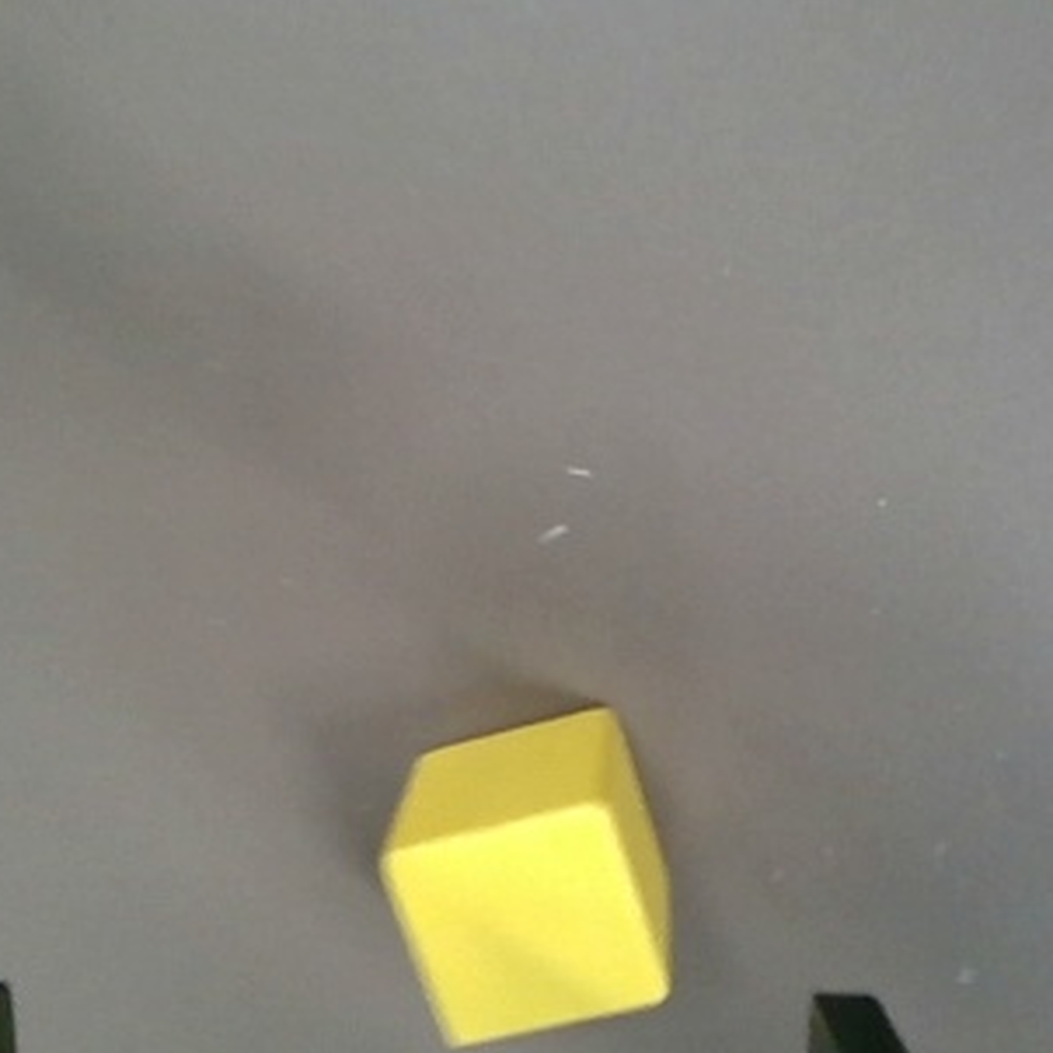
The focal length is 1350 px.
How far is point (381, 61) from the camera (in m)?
0.281
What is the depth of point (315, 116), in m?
0.285
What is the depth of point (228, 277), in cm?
29.6
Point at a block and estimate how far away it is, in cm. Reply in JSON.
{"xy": [531, 883], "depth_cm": 27.2}
